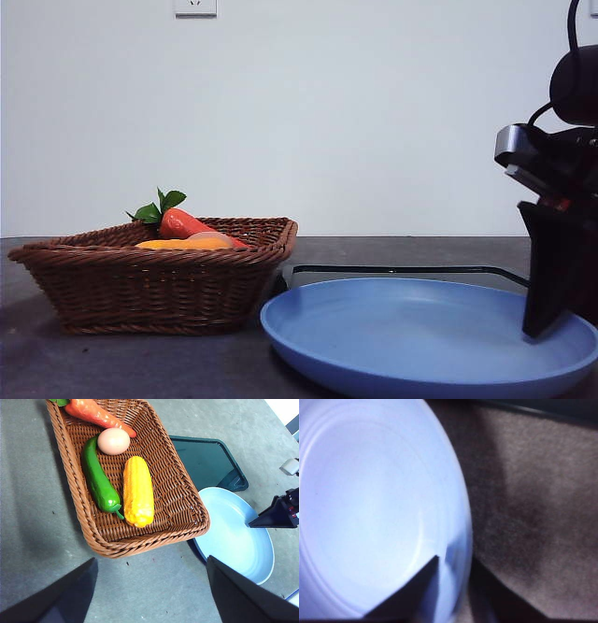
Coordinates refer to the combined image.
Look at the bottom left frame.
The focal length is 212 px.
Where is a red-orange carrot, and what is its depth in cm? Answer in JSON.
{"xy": [95, 413], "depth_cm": 34.5}
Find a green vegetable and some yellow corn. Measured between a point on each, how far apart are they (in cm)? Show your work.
Green vegetable: pixel (98, 480), depth ≈ 30.7 cm
Yellow corn: pixel (138, 492), depth ≈ 30.7 cm
Gap in the image plane ≈ 6.0 cm
Depth gap = 30.7 − 30.7 = 0.0 cm
Distance = √(gap in the image plane² + depth gap²) = √(6.0² + 0.0²) = 6.0 cm
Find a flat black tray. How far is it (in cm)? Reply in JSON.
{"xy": [201, 460], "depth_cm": 51.5}
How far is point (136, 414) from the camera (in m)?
0.427
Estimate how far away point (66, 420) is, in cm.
36.2
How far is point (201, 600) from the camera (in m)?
0.331
